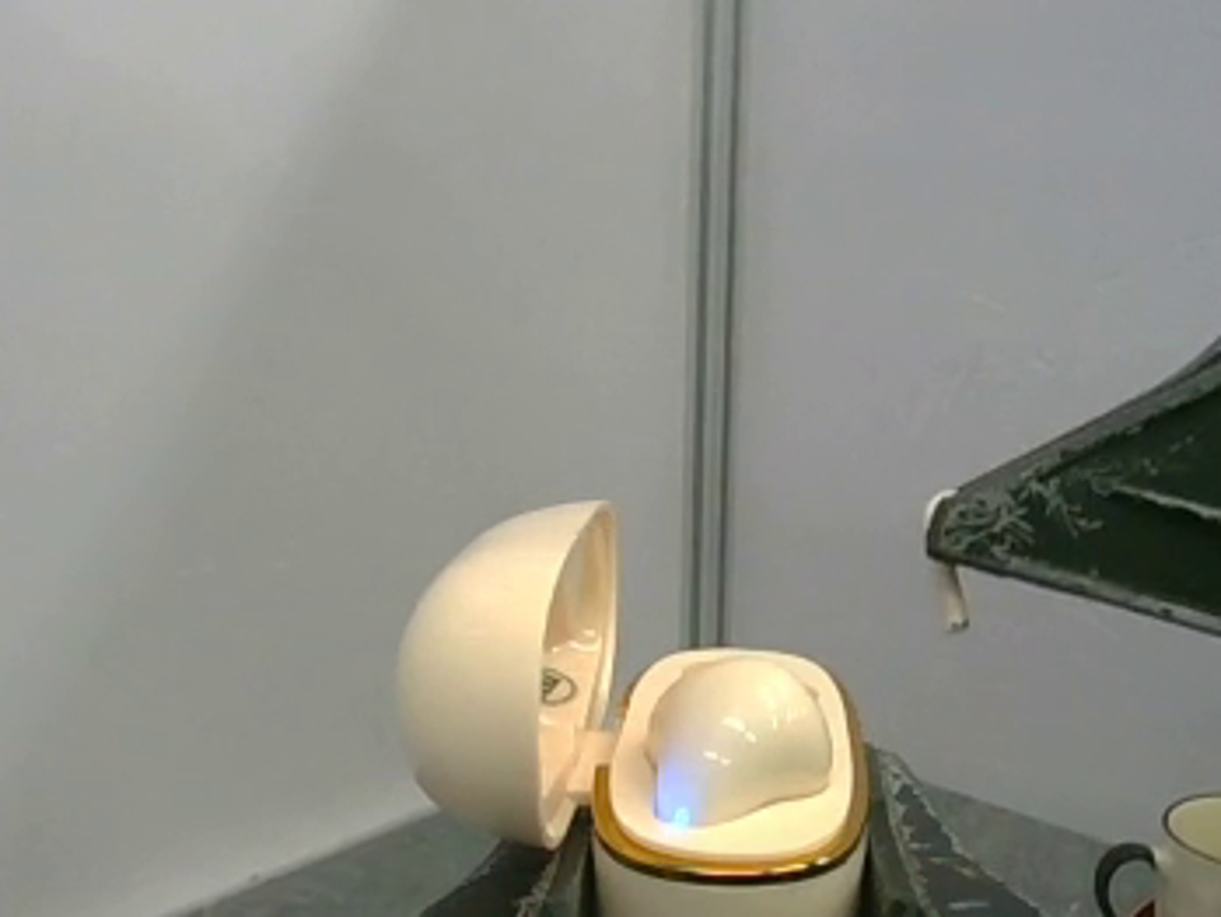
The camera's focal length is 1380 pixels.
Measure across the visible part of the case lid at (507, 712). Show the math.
Physical size ~ 2.7 cm
Opposite edges: (507, 523), (507, 838)
Apparent size = 838 - 523 = 315 px
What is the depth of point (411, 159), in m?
0.80
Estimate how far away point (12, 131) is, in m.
0.63
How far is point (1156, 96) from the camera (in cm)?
80.2
